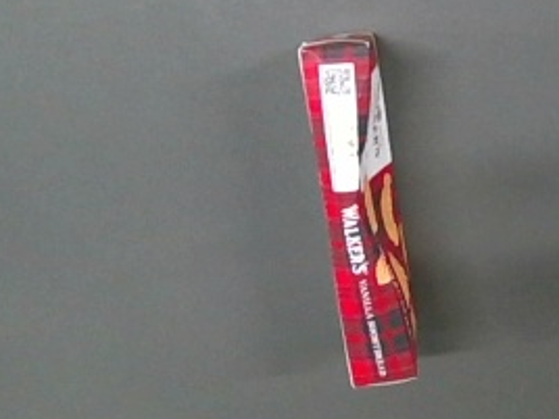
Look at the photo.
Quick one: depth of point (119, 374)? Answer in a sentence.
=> It's roughly 642 millimetres from the lens.
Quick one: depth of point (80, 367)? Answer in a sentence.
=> It's roughly 645 millimetres from the lens.
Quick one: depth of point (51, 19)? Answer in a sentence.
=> It's roughly 582 millimetres from the lens.
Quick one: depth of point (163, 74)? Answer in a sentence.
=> It's roughly 579 millimetres from the lens.
